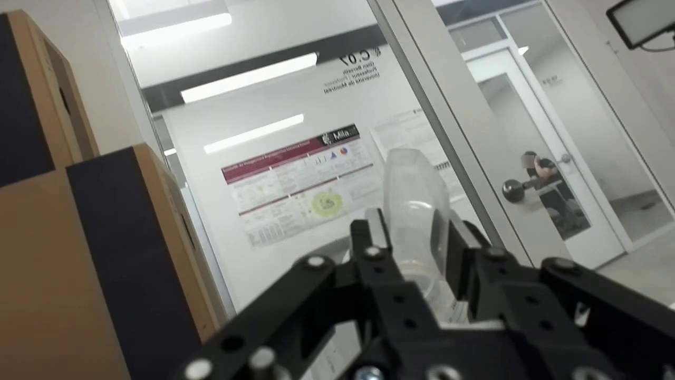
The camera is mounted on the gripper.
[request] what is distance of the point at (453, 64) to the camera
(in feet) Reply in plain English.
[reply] That's 5.3 ft.
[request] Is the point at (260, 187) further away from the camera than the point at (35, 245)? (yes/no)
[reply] yes
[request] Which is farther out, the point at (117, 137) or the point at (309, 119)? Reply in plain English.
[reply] The point at (309, 119), it's more distant.
